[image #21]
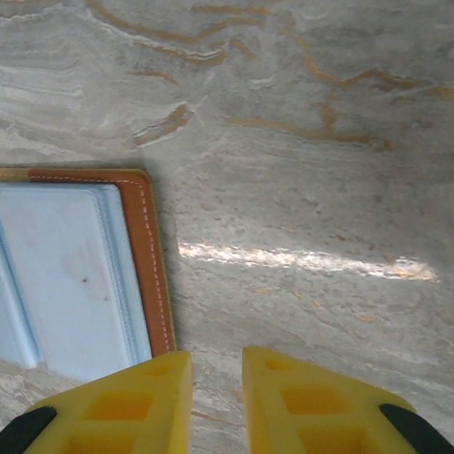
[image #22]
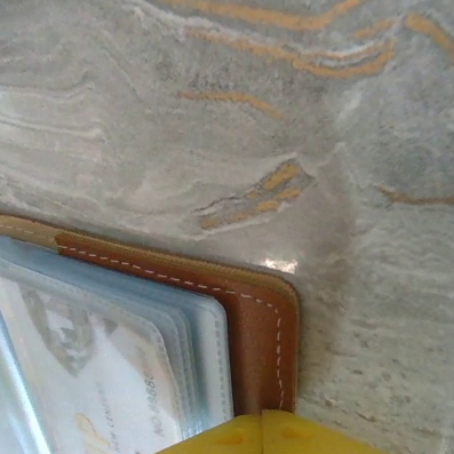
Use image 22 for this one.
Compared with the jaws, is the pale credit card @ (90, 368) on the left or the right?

left

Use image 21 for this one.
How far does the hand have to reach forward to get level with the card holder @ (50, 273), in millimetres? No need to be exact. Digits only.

63

